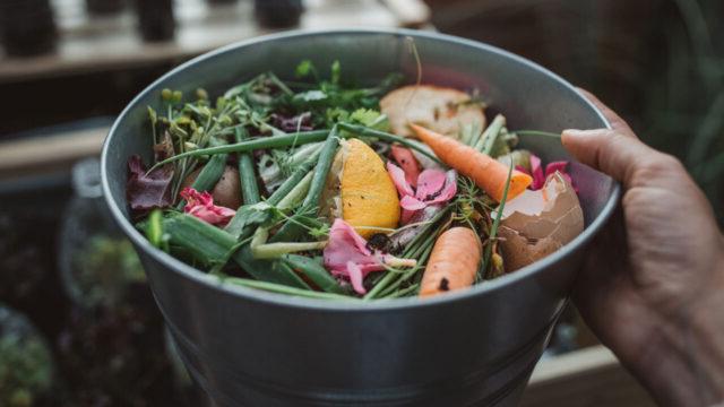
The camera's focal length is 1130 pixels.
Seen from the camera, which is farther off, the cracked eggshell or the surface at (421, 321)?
the cracked eggshell
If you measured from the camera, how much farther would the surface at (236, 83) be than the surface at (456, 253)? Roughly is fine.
about 4 in
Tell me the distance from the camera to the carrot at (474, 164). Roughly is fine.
about 20 in
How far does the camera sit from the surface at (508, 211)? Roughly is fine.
about 20 in
